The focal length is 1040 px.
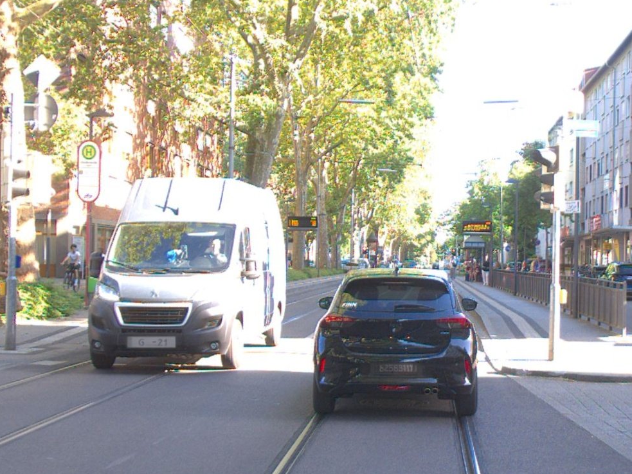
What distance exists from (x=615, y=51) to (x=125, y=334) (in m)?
59.6

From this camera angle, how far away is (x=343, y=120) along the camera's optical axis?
7601cm

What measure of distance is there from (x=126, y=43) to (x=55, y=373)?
4130 centimetres

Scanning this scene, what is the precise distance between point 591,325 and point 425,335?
12.6 meters

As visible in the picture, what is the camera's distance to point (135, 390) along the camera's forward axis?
1239 centimetres

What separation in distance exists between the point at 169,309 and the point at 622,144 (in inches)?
2301

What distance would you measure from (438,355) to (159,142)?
229ft

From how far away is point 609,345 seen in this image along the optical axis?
705 inches

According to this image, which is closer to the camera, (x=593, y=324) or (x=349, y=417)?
(x=349, y=417)

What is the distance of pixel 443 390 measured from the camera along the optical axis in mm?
10015

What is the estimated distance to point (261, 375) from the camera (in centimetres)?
1385

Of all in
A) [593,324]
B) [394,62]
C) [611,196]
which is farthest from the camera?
[611,196]

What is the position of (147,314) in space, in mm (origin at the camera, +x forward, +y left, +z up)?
(14467, 2289, -1013)

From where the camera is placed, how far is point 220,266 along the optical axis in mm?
14928

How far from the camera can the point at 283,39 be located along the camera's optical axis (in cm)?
5191

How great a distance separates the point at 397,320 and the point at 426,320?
28 centimetres

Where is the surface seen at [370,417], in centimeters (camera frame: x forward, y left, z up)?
(1038, -55, -172)

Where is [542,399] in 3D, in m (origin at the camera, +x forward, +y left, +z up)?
(11.65, -2.58, -1.76)

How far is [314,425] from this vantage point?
9837 mm

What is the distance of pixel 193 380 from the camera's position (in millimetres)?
13314

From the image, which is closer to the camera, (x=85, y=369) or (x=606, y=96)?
(x=85, y=369)

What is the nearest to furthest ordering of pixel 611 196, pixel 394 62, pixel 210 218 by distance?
1. pixel 210 218
2. pixel 394 62
3. pixel 611 196

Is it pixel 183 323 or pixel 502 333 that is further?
pixel 502 333
